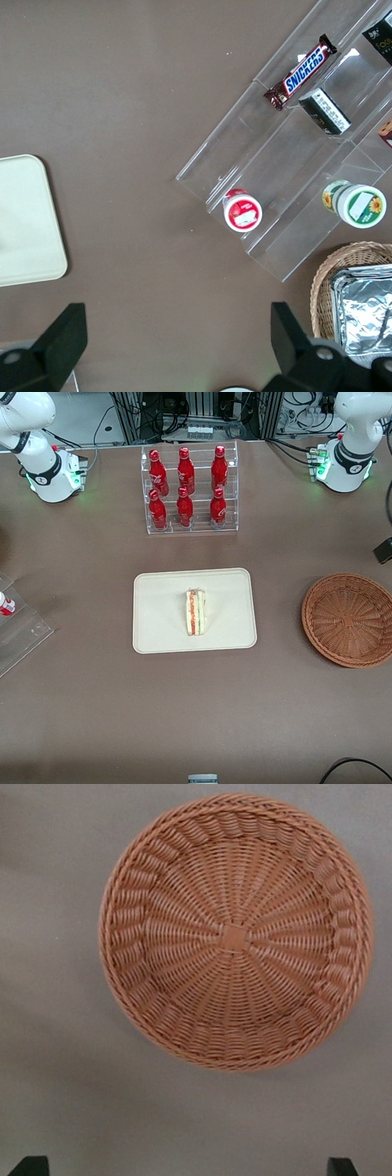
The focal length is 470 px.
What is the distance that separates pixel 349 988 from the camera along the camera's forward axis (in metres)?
0.487

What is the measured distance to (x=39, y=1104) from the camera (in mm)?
646

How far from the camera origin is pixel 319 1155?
0.590m

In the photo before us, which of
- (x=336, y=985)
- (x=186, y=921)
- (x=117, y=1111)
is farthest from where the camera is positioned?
(x=117, y=1111)

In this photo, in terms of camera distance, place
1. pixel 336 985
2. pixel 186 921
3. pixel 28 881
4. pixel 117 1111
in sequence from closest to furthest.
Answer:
pixel 336 985
pixel 186 921
pixel 28 881
pixel 117 1111

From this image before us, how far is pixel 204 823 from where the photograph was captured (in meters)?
0.503

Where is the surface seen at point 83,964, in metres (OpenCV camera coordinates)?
(-0.138, -0.018, 0.596)

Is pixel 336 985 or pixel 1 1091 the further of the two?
pixel 1 1091

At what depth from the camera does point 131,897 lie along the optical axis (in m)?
0.538

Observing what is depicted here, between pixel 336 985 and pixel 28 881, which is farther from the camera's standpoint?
pixel 28 881

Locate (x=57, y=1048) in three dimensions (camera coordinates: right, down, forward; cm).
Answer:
(-18.0, 9.1, 62.5)

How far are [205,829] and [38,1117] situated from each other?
436 mm

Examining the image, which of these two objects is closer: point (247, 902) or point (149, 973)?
point (247, 902)

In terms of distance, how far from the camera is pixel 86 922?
0.585 meters

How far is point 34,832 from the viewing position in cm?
57.5

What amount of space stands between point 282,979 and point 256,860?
5.33 inches

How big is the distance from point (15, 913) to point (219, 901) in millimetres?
255

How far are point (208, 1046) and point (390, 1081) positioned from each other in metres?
0.227

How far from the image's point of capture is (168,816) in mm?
489

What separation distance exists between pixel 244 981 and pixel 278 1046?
8.5 cm

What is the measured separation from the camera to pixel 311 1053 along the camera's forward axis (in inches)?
22.28

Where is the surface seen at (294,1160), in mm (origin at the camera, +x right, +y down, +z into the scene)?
(130, 237, 597)

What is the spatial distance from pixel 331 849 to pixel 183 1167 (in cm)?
44.3
